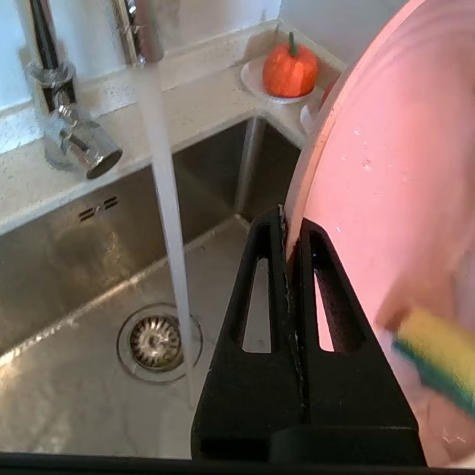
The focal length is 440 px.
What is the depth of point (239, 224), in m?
0.761
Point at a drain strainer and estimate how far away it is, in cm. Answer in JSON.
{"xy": [156, 339], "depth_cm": 63.7}
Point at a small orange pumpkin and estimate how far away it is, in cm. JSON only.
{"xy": [288, 70], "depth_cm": 57.4}
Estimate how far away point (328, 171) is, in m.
0.145
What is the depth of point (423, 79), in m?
0.155
